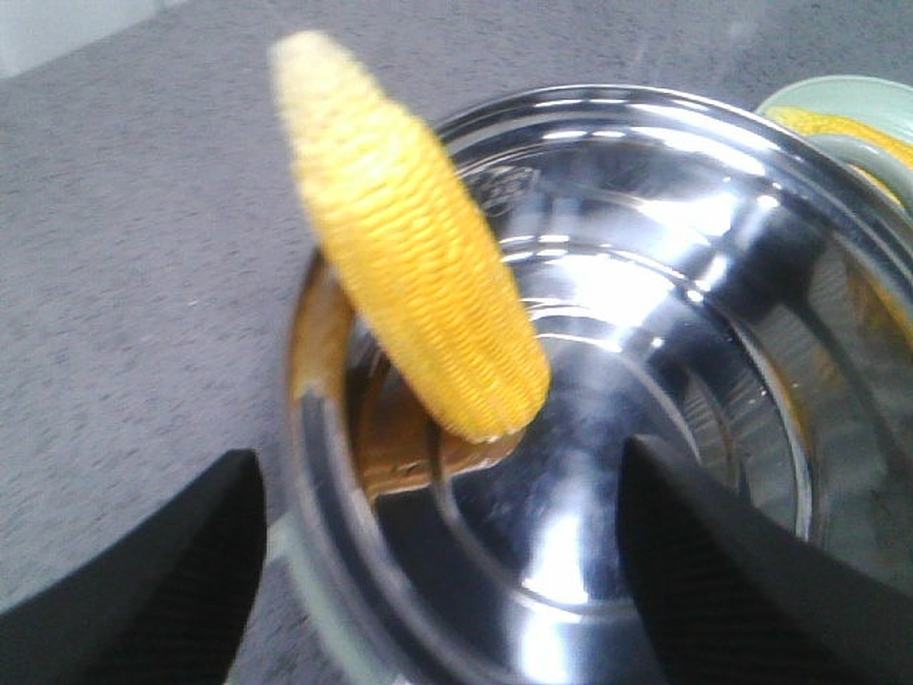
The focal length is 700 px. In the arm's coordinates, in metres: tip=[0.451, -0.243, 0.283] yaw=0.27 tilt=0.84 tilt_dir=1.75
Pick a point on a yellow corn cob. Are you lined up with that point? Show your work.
Yellow corn cob: pixel (410, 246)
Where the gripper would land if it went straight down: (402, 555)
Gap right in the picture ≈ -0.004 m
Gap up in the picture ≈ 0.072 m
Picture right, in the arm's axes = (cos(yaw), sin(yaw)) = (cos(0.27), sin(0.27)) = (0.964, 0.267)
Picture up, in the arm's axes = (-sin(yaw), cos(yaw)) = (-0.267, 0.964)
Move = gap right × picture right + gap up × picture up = -0.004 × (0.964, 0.267) + 0.072 × (-0.267, 0.964) = (-0.023, 0.068) m
New position = tip + move = (0.451, -0.243) + (-0.023, 0.068) = (0.428, -0.175) m
Distance to move = √((-0.023)² + 0.068²) = 0.072 m
Lined up (within 0.02 m)? 0.072 ≥ 0.02, so no
